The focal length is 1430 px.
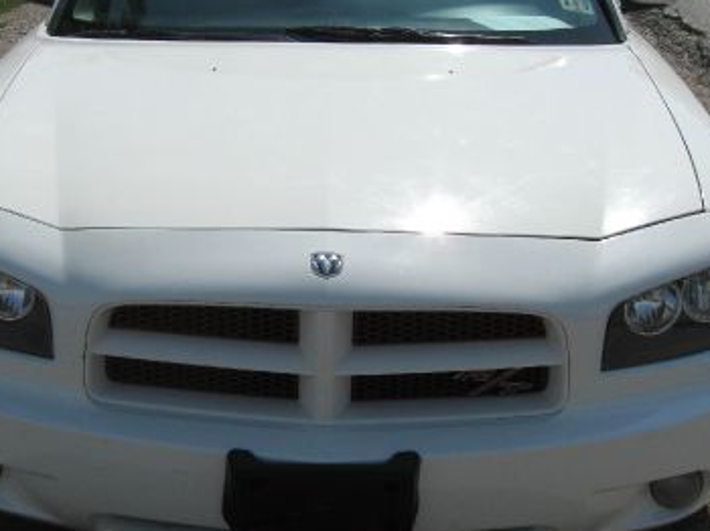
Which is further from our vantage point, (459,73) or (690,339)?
(459,73)

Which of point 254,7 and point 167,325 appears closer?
point 167,325

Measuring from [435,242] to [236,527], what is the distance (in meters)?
0.71

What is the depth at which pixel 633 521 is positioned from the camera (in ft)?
10.1

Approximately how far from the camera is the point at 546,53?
13.3ft

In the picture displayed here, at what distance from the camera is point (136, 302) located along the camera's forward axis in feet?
9.38

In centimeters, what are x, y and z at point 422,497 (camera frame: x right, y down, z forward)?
(13, 46, 285)

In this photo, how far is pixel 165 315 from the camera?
2.92 meters

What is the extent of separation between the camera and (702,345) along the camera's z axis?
3.07m

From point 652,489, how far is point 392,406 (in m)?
0.60

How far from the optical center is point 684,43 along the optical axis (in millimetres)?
9645

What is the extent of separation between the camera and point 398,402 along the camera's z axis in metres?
2.93

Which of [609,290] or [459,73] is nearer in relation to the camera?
[609,290]

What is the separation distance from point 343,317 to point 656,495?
80cm

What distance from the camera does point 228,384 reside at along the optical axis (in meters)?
2.95

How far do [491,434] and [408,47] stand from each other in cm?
151

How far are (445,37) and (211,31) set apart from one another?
679 millimetres

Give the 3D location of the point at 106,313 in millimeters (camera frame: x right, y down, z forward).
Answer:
(-507, 98, 2886)

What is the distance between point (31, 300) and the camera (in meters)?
2.94

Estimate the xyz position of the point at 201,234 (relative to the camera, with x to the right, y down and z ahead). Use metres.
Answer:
(-0.32, -0.07, 2.95)

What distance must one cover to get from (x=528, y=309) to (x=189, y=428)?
2.36 feet
